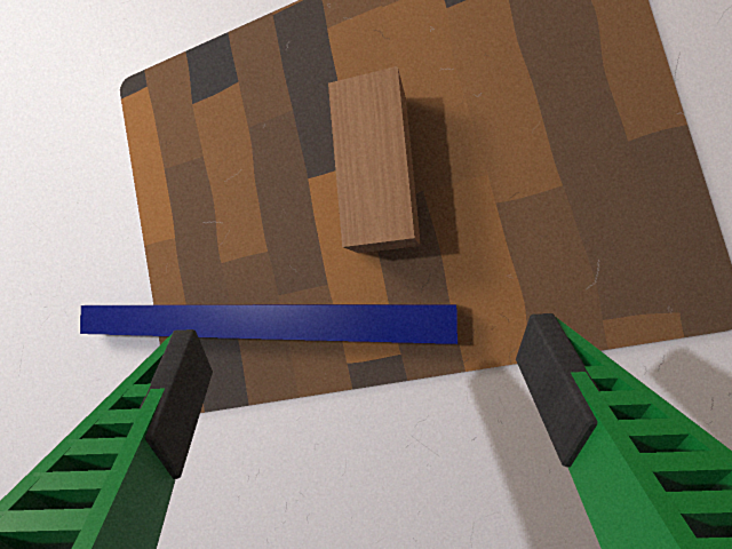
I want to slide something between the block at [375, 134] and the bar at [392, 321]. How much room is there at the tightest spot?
about 3.1 cm
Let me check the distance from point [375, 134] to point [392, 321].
about 10.0 cm
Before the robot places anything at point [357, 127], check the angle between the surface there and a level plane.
about 0 deg
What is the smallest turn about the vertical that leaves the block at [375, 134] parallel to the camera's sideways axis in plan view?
about 85 deg
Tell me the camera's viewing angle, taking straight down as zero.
about 13 deg
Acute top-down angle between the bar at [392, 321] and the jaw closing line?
about 2 deg
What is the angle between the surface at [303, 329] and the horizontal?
about 0 deg
